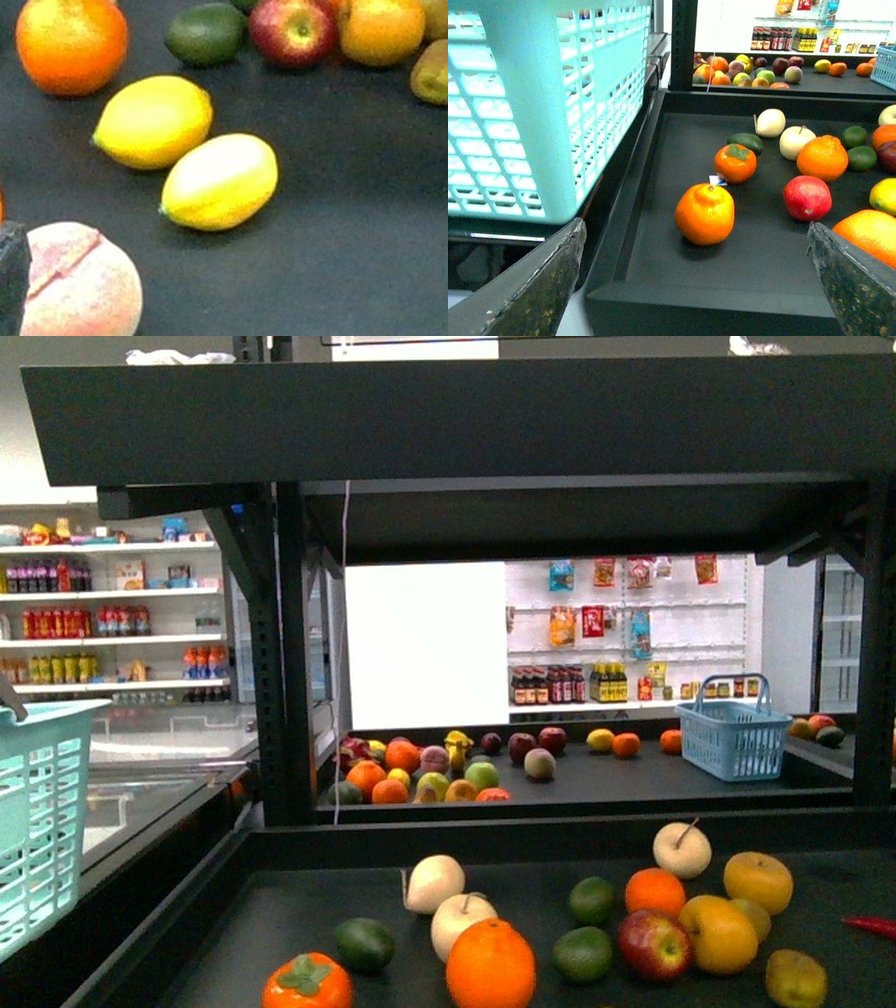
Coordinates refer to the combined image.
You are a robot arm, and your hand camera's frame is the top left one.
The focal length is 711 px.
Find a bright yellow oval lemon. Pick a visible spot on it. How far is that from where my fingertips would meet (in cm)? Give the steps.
Where the fingertips would meet: pixel (326, 250), depth: about 10.0 cm
Bright yellow oval lemon: pixel (153, 121), depth: about 52.5 cm
Forward = object depth - fingertip depth = 52.5 - 10.0 = 42.5 cm
Right of the fingertips: about -9.4 cm
Down from the fingertips: about 0.0 cm
Distance = sqrt(forward^2 + right^2 + down^2) = sqrt(42.5^2 + (-9.4)^2 + 0.0^2) = 43.5 cm
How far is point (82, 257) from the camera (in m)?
0.368
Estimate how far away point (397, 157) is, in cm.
56.3
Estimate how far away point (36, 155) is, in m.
0.558
